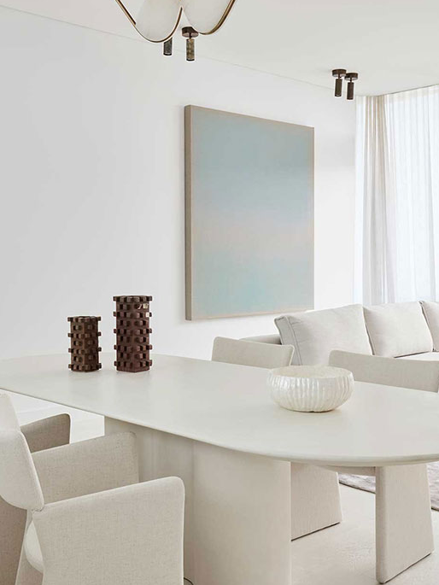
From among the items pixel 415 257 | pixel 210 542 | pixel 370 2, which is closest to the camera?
pixel 210 542

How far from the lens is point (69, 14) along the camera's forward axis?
450 centimetres

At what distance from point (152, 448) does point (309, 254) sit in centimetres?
418

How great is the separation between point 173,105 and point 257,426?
12.9 feet

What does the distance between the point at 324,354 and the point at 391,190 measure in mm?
3184

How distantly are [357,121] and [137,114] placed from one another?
2.89 m

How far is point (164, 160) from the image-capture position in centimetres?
533

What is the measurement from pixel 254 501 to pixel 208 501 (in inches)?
6.1

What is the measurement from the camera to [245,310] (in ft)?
19.3

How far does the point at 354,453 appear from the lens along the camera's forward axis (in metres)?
1.65

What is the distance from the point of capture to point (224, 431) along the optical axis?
1.87 metres

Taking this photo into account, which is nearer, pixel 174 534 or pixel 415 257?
pixel 174 534

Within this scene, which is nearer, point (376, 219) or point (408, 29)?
point (408, 29)

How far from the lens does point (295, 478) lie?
2.87 meters

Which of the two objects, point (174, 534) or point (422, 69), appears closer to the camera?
point (174, 534)

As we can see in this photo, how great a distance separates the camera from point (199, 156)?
5501 millimetres

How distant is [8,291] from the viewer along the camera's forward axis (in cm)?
444

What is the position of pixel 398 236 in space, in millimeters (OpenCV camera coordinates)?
(1765, -551, 7094)

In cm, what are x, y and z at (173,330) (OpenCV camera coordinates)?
(-35, 29, 542)

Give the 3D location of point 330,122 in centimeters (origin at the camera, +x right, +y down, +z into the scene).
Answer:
(104, -161, 673)

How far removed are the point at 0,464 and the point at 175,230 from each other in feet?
12.6

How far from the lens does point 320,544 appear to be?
2.85m

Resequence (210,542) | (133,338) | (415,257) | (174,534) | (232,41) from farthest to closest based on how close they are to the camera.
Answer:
(415,257), (232,41), (133,338), (210,542), (174,534)
